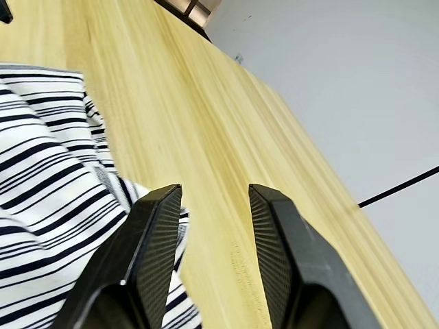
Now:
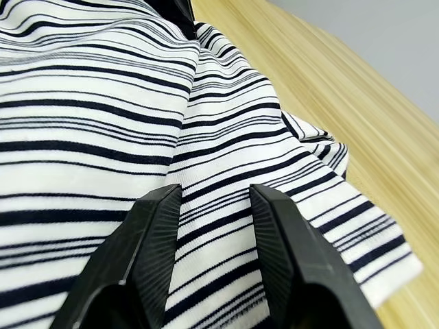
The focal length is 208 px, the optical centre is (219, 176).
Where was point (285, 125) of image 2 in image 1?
hidden
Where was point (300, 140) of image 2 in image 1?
hidden
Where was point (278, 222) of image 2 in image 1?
on the gripper
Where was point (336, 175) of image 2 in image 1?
hidden
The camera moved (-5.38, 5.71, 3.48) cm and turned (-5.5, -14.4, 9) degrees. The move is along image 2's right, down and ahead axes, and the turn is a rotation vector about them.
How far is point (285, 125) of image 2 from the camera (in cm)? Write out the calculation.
Match in image 1: hidden, so can't triangulate
Depth ≈ 14.8 cm
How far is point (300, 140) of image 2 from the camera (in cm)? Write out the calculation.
Match in image 1: hidden, so can't triangulate
Depth ≈ 14.4 cm
